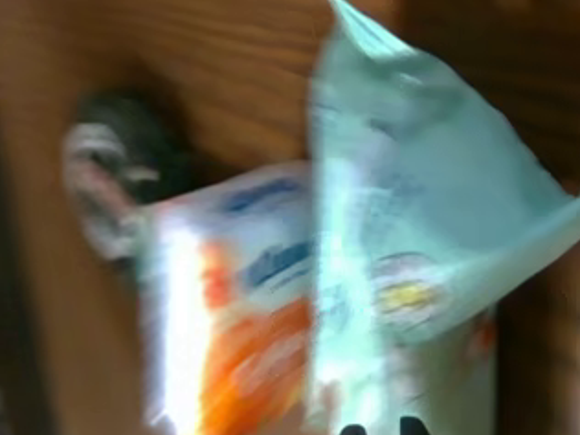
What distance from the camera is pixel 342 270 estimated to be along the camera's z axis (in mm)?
112

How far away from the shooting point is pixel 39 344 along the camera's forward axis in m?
0.524

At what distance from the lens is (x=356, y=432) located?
85 mm

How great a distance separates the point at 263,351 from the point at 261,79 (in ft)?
0.281

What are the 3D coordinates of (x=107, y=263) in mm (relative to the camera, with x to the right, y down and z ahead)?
(-100, 26, 344)

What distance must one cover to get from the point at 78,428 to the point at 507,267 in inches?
18.75

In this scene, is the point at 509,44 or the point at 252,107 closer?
the point at 509,44

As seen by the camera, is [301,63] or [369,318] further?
[301,63]

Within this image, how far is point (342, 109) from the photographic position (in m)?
0.114

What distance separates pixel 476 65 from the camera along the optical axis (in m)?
0.126

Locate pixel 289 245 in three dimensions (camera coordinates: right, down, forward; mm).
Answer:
(0, 7, 147)

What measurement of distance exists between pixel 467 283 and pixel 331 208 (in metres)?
0.032

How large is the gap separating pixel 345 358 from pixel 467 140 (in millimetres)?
48

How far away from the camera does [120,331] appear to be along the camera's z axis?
355 millimetres

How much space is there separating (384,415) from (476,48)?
78 mm

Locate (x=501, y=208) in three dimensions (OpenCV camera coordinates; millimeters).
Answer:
(36, -2, 98)

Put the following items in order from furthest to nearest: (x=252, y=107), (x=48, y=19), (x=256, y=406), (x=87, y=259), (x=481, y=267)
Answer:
(x=87, y=259), (x=48, y=19), (x=252, y=107), (x=256, y=406), (x=481, y=267)

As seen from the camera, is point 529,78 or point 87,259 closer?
point 529,78

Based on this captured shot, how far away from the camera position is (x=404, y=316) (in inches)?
3.94

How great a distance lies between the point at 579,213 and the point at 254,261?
0.074 m

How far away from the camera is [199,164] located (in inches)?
9.21

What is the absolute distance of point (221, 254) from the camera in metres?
0.138

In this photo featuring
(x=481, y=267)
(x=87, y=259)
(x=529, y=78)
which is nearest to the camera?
(x=481, y=267)
